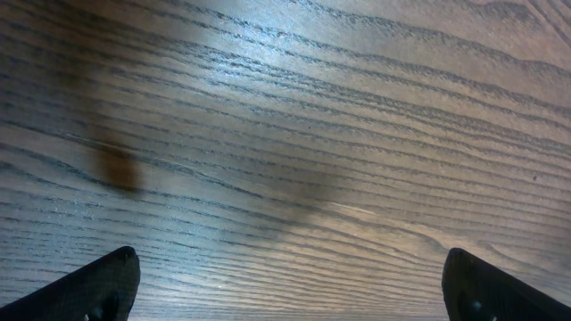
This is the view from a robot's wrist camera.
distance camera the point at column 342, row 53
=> Around 11.6 centimeters
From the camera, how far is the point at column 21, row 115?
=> Around 9.1 centimeters
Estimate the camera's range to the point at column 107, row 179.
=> Around 10.8 centimeters
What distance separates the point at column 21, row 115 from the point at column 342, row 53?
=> Around 11.3 centimeters
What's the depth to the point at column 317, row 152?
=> Around 13.1 centimeters
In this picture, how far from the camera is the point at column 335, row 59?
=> Around 11.6 centimeters
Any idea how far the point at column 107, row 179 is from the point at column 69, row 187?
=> Around 1.3 centimeters
